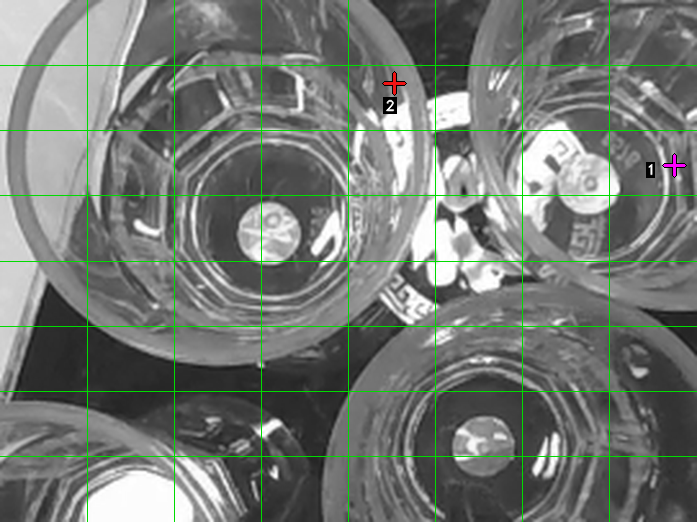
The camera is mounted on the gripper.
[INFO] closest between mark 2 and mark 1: Mark 2
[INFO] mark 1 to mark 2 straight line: 8.5 centimetres
